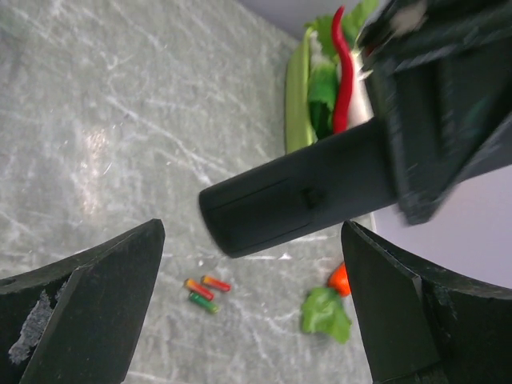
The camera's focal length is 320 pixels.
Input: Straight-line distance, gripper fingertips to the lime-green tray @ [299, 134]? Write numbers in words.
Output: forty-three centimetres
